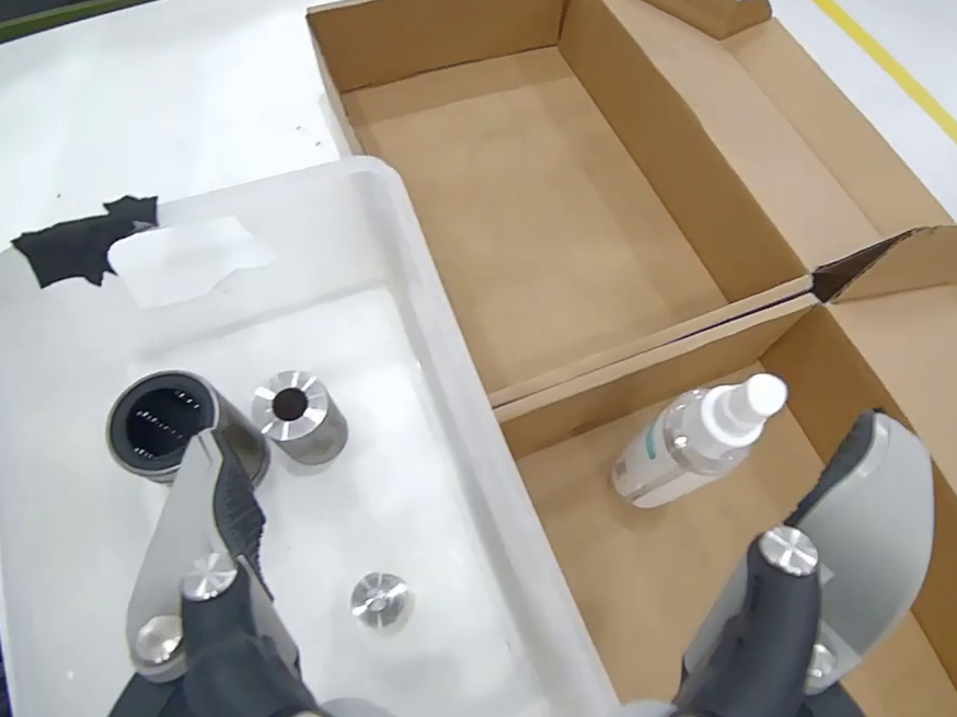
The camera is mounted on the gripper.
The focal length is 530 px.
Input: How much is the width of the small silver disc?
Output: 27 mm
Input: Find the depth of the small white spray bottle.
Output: 215 mm
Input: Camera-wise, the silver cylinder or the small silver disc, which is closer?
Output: the small silver disc
